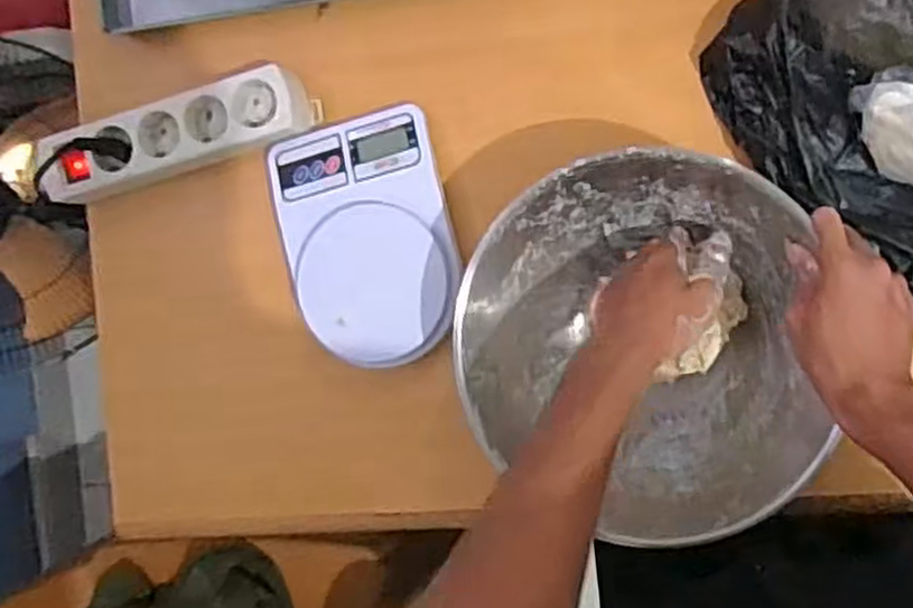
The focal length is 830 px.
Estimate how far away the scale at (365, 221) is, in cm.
67.2
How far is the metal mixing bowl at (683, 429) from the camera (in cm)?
60.0
